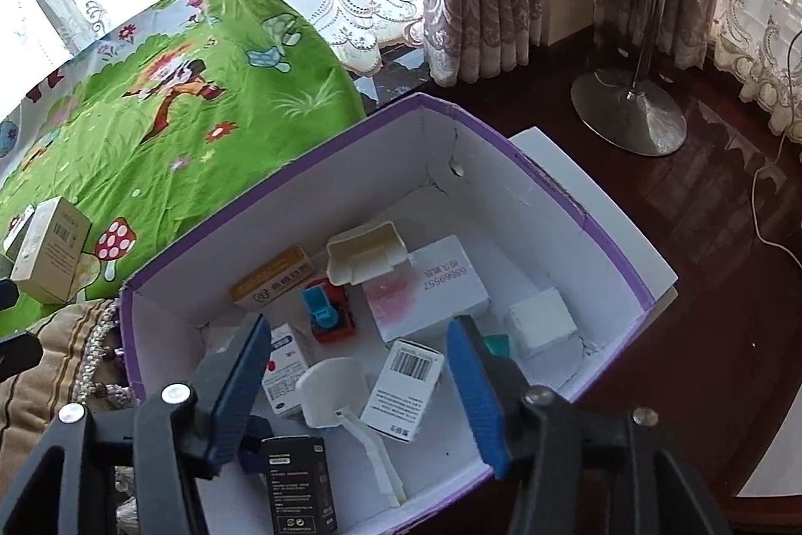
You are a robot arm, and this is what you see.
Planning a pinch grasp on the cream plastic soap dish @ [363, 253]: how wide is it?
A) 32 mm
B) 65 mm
B
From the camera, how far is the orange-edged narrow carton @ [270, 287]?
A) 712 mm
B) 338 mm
B
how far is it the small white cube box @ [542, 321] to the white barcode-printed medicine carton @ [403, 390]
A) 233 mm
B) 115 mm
B
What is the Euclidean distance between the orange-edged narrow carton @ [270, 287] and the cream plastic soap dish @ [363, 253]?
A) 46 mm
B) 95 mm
B
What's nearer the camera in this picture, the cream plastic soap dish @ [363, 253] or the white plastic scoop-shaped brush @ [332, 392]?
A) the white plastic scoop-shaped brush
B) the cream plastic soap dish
A
